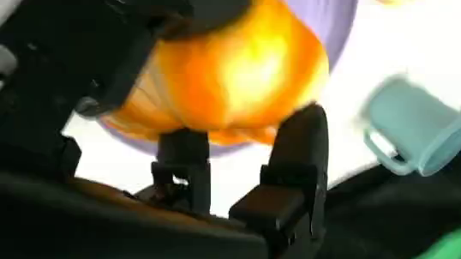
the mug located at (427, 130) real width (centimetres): 12.6
